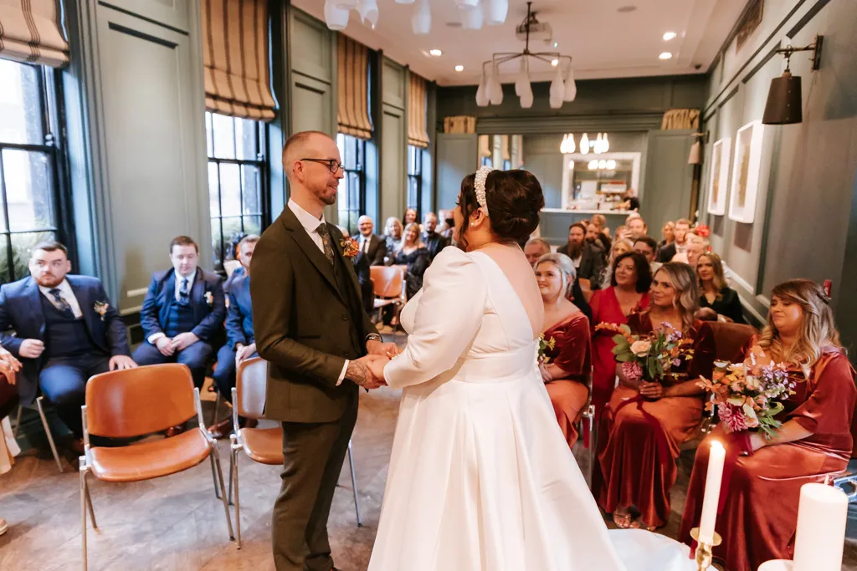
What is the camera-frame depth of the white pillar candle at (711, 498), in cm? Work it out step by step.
Edge pixels: (718, 440), (705, 544)
Real span across the line of sight: about 19.4 cm
Apparent span = sqrt((718 - 705)^2 + (544 - 440)^2) = 105 px
Focal length: about 580 px
Distance = focal length * real span / apparent span = 580 * 19.4 / 105 = 107.2 cm
